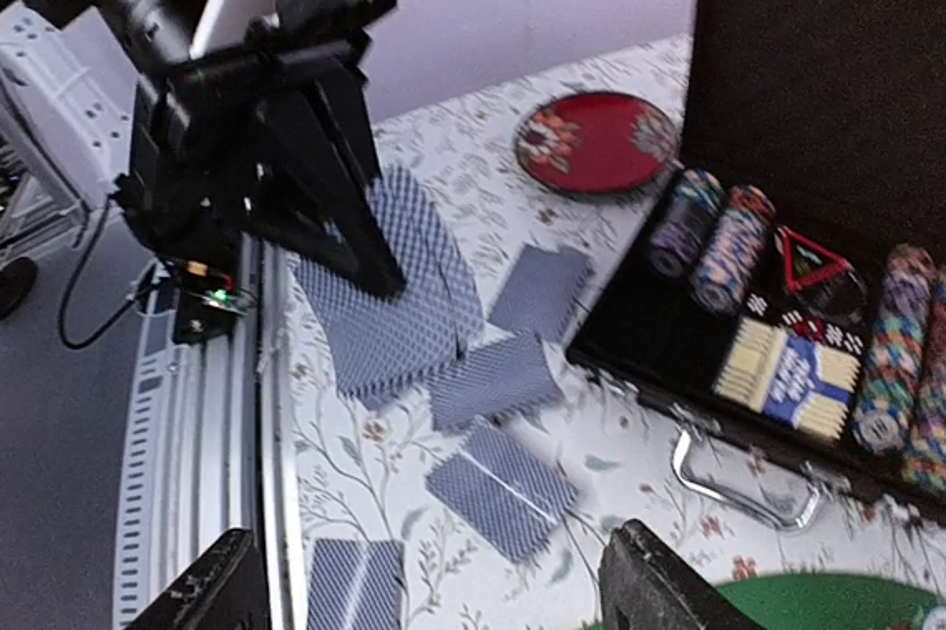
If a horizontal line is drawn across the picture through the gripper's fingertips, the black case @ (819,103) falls above it.
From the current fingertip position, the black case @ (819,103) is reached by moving 29 centimeters to the right, 5 centimeters up and 30 centimeters forward.
